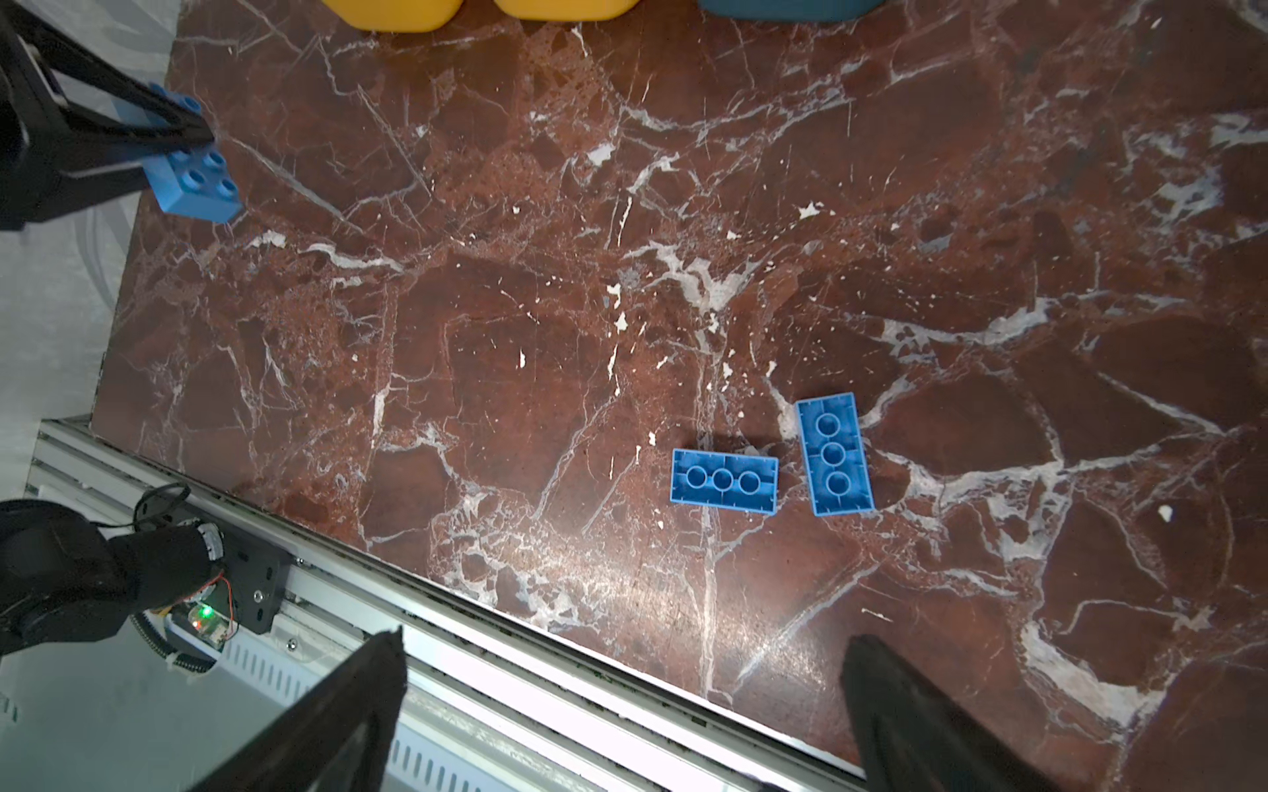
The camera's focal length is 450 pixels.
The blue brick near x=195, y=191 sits 25 cm from the camera.
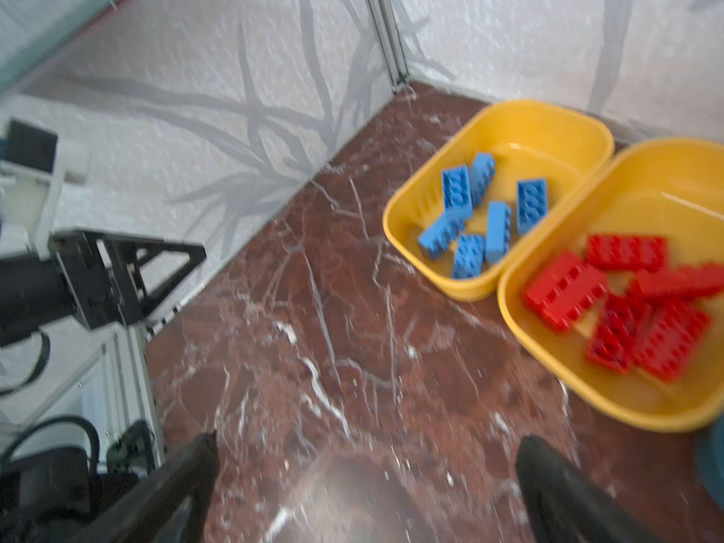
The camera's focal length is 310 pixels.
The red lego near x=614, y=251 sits 31 cm from the camera.
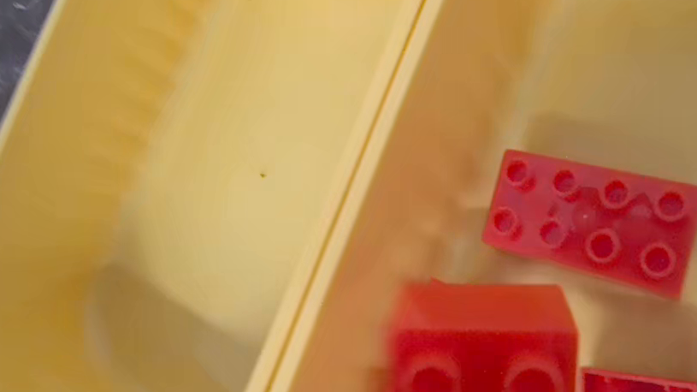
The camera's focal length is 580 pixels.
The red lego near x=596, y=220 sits 18 cm from the camera.
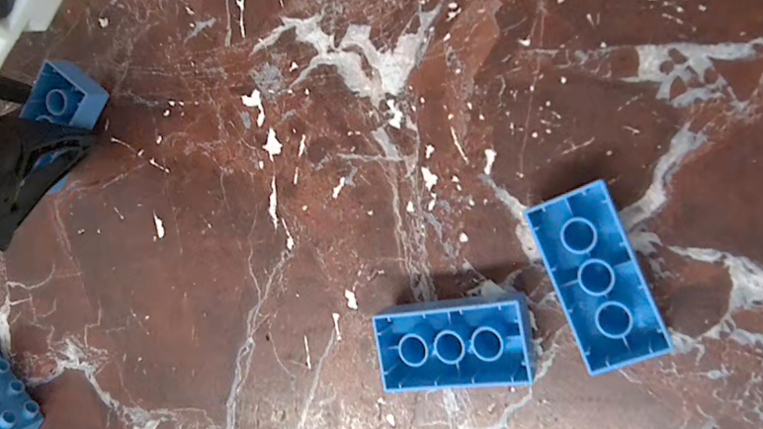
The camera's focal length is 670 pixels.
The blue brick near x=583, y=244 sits 26 cm from the camera.
